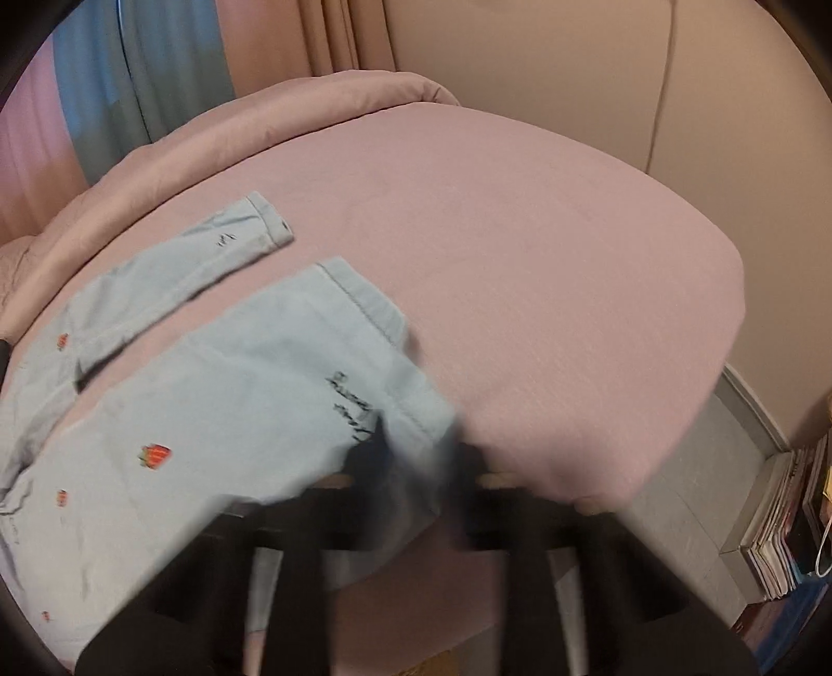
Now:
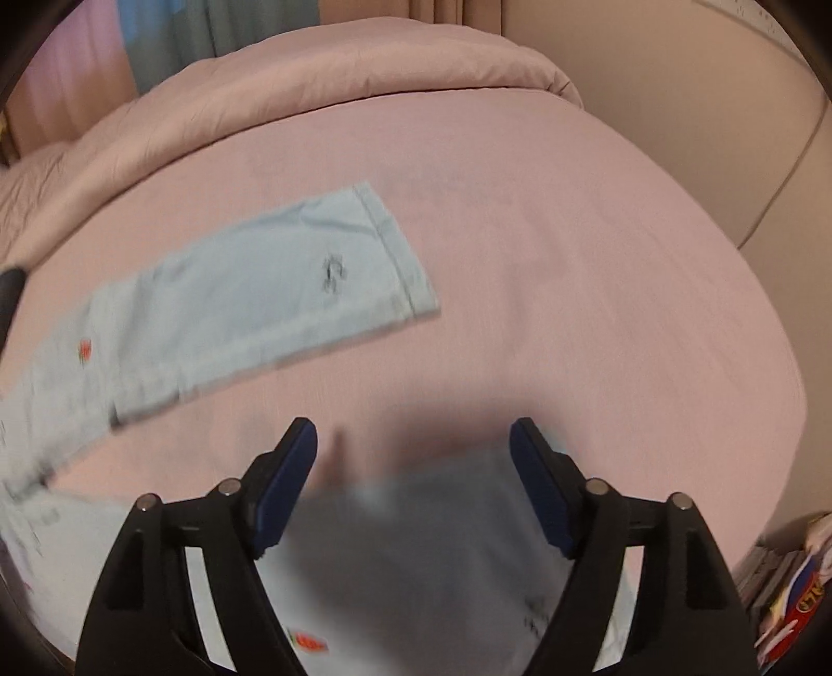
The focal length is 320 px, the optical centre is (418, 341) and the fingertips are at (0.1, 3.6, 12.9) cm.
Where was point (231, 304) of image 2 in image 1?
[162, 278]
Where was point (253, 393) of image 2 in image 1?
[171, 323]
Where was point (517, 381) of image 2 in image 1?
[339, 252]
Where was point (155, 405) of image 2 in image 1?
[108, 354]
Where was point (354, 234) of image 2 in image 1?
[245, 221]
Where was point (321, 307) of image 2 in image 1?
[215, 255]
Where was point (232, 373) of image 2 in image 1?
[159, 315]
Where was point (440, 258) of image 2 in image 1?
[298, 213]
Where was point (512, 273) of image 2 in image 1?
[348, 205]
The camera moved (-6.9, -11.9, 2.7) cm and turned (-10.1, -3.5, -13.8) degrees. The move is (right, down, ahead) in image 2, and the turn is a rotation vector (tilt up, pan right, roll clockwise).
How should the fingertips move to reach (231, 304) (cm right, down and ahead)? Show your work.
Match in image 1: (162, 278)
Lens distortion: too large to triangulate
Estimated depth: about 18.6 cm
Right of the camera: about -12.4 cm
Down from the camera: about -2.4 cm
From the fingertips = (right, down, depth) - fingertips = (-12.4, -2.4, 18.6) - (0.1, 3.6, 12.9) = (-12.5, -6.0, 5.7) cm
Would the fingertips close on that exact spot? no
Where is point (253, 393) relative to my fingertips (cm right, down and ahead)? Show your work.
Match in image 1: (171, 323)
Lens distortion: too large to triangulate
Estimated depth: about 15.5 cm
Right of the camera: about -8.9 cm
Down from the camera: about 2.8 cm
From the fingertips = (right, down, depth) - fingertips = (-8.9, 2.8, 15.5) - (0.1, 3.6, 12.9) = (-9.0, -0.8, 2.6) cm
Would the fingertips close on that exact spot? no
